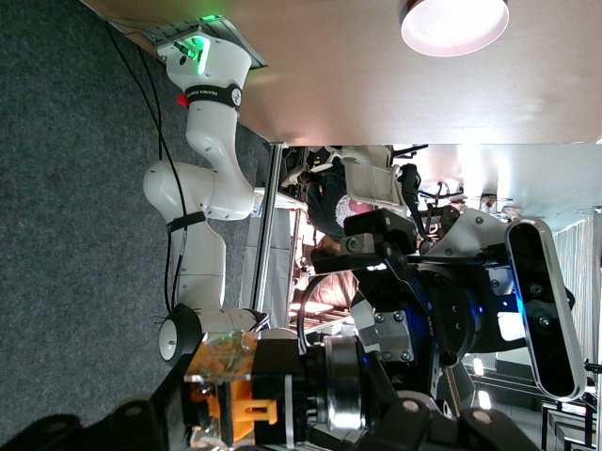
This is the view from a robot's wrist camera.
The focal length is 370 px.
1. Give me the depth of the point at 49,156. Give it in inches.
about 29.7 inches
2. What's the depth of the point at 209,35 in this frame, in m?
about 0.798 metres
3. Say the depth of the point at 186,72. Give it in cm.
about 81.2 centimetres
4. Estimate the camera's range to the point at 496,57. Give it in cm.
about 78.3 centimetres
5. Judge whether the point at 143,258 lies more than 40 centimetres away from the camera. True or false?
true
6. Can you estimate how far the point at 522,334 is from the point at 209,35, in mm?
about 827 millimetres
